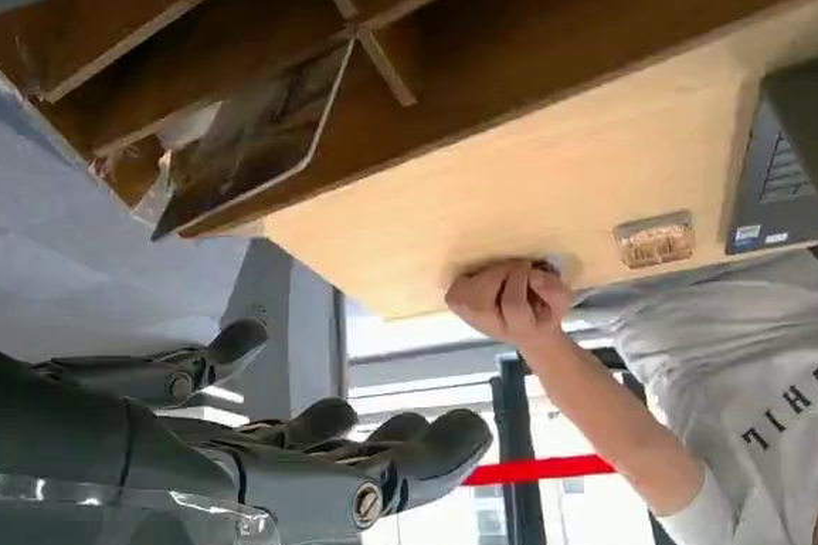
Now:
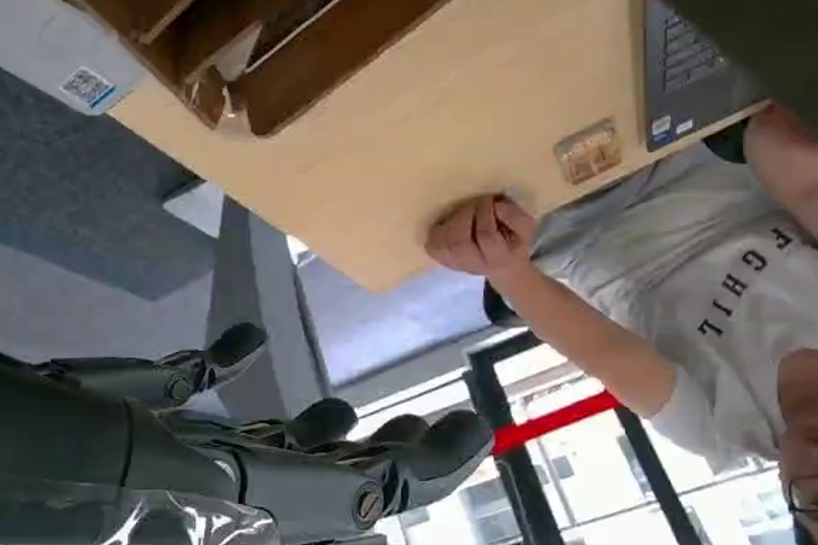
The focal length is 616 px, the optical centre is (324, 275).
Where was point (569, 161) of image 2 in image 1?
[628, 246]
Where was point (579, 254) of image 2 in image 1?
[629, 316]
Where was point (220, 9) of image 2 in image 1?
[150, 77]
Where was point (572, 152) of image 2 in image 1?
[633, 238]
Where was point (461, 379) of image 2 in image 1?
[486, 383]
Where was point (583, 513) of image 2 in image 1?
out of view
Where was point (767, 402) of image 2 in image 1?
[799, 538]
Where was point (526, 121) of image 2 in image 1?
[585, 199]
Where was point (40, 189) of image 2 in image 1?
hidden
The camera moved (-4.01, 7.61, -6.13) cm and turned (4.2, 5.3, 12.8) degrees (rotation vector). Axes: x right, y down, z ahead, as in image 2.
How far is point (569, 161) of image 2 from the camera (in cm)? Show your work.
Same point in image 1: (628, 246)
Lens distortion: small
Without the rotation = (628, 246) rotated by (-4.2, -5.3, -12.8) degrees = (551, 234)
Parallax in y = 234 - 161 = 73 px
Pixels from centre = 234 - 275 = -41 px
Depth = (focal length · move down - pixels from centre · move ahead) / parallax = (616 · 7.61 - (-41) · (-6.13)) / 73 = (4687.76 - 251.33) / 73 = 4436.43 / 73 = 60.8 cm
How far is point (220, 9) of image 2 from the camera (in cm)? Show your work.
Same point in image 1: (150, 77)
Lens distortion: small
Without the rotation = (150, 77) rotated by (-4.2, -5.3, -12.8) degrees = (55, 170)
Parallax in x = 55 - 220 = -165 px
Pixels from centre = 55 - 324 = -269 px
Depth = (focal length · move right - pixels from centre · move ahead) / parallax = (616 · (-4.01) - (-269) · (-6.13)) / (-165) = (-2470.16 - 1648.97) / (-165) = -4119.13 / (-165) = 25.0 cm
